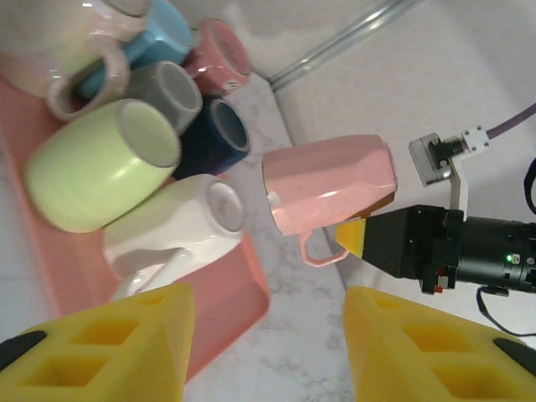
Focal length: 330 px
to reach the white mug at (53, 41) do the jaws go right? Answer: nope
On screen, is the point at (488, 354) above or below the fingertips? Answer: The point at (488, 354) appears below the fingertips in the picture.
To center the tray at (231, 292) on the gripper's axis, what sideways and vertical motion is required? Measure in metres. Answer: It's 0.049 m left and 0.228 m down.
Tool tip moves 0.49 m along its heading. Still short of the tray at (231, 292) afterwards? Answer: nope
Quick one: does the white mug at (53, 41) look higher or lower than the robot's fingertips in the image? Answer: In the image, the white mug at (53, 41) appears higher than the robot's fingertips.
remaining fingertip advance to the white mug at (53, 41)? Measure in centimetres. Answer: That'd be 20.1 cm.
